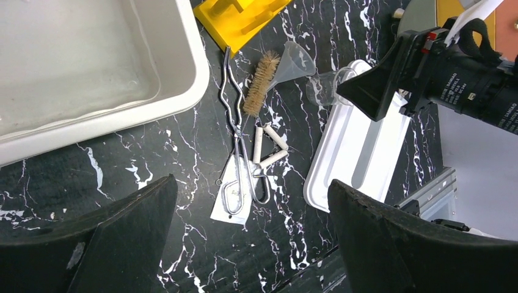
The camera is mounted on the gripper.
how far is the frosted funnel away from the gripper tips
(Unit: meters) Tell me briefly. Distance from the fingertips to the frosted funnel: 0.307 m.
